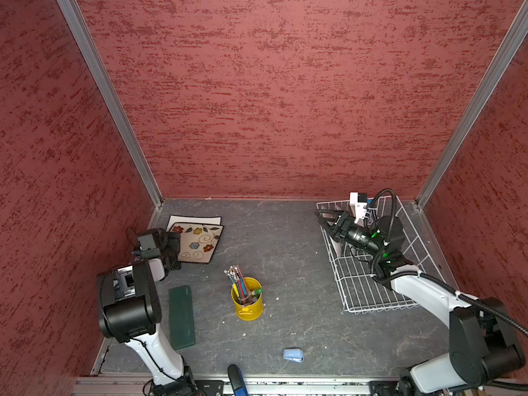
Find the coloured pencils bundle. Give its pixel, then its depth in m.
(239, 286), 0.819 m
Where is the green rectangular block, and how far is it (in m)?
(180, 307), 0.905 m
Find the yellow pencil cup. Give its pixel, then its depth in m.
(248, 304), 0.811 m
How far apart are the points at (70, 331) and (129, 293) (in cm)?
36.2
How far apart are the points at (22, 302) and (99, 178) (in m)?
0.428
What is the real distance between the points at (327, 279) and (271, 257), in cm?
22.7
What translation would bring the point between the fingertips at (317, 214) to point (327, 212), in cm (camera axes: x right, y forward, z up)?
1.8, -5.5, 0.5
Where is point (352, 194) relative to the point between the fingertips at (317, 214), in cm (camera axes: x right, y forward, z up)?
9.4, -2.1, 5.6
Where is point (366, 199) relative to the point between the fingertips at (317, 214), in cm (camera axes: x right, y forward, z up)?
13.3, -2.6, 4.2
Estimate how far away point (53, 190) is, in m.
0.693
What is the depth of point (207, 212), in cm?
120.9
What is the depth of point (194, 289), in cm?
96.7
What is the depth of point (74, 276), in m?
0.751
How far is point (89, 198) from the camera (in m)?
0.824
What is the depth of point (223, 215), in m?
1.192
